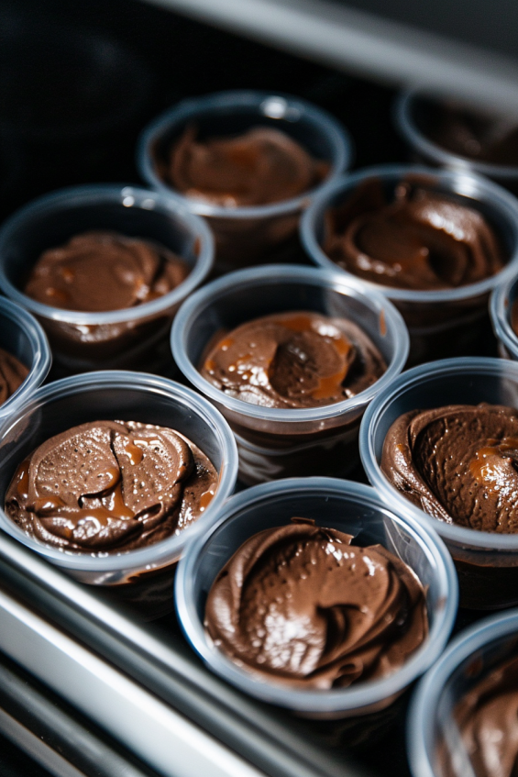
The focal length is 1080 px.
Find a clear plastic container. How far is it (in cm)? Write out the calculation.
Location: (337, 516)
Edges: (183, 557), (456, 606)
Size in pixels = √((456 - 183)² + (606 - 557)²) = 277 px
Physical size ≈ 7.7 cm
Distance = focal length · physical size / size in pixels = 1080 · 7.7 / 277 = 30.0 cm
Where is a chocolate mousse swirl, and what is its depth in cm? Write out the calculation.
Location: (315, 608)
Edges: (207, 599), (425, 619)
Size in pixels = √((425 - 207)² + (619 - 599)²) = 219 px
Physical size ≈ 5.9 cm
Distance = focal length · physical size / size in pixels = 1080 · 5.9 / 219 = 29.1 cm
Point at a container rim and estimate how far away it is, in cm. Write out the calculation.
Location: (335, 694)
Edges: (175, 593), (453, 617)
Size in pixels = √((453 - 175)² + (617 - 593)²) = 279 px
Physical size ≈ 7.1 cm
Distance = focal length · physical size / size in pixels = 1080 · 7.1 / 279 = 27.5 cm
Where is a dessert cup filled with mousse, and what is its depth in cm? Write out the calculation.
Location: (315, 598)
Edges: (178, 576), (453, 617)
Size in pixels = √((453 - 178)² + (617 - 576)²) = 278 px
Physical size ≈ 7.5 cm
Distance = focal length · physical size / size in pixels = 1080 · 7.5 / 278 = 29.1 cm
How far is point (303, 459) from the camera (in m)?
0.34
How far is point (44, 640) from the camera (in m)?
0.27
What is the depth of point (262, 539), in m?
0.31
